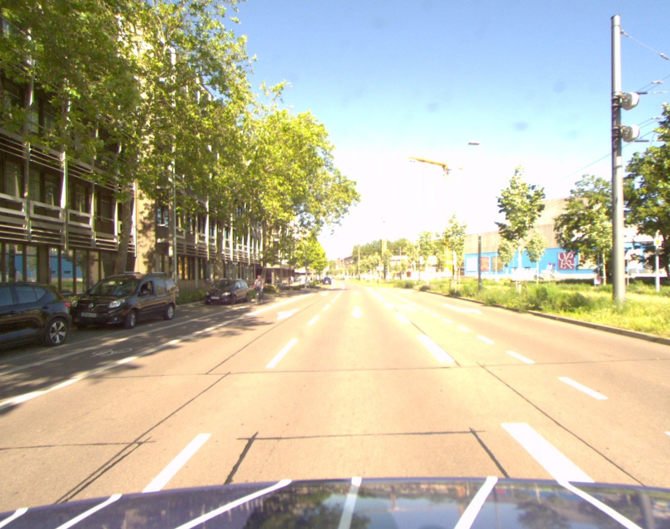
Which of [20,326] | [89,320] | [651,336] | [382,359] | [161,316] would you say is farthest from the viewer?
[161,316]

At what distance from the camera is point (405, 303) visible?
2225 centimetres

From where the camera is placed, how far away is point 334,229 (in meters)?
39.9

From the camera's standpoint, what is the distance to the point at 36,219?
21170 millimetres

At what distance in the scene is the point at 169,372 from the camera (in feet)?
24.9

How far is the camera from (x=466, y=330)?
11228 millimetres

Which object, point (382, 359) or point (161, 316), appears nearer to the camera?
point (382, 359)

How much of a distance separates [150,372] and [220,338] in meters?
3.69

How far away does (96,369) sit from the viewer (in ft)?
26.8

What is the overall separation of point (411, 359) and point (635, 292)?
21386 millimetres

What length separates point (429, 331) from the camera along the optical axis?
448 inches

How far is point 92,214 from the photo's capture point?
2560 centimetres

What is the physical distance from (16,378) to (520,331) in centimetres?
1129

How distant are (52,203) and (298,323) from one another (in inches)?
863

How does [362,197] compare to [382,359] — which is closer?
[382,359]

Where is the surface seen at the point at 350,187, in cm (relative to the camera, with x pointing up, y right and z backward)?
(720, 159, -3781)

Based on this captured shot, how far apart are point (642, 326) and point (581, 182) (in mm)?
47826

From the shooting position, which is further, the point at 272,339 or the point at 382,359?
the point at 272,339

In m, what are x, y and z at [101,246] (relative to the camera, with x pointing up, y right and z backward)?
(1.20, -15.63, -28.12)

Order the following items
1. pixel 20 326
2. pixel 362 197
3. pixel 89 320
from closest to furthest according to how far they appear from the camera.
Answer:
pixel 20 326
pixel 89 320
pixel 362 197

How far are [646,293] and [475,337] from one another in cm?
1773

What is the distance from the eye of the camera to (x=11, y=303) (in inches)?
363

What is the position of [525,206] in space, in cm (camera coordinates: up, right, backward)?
(264, 875, -1781)
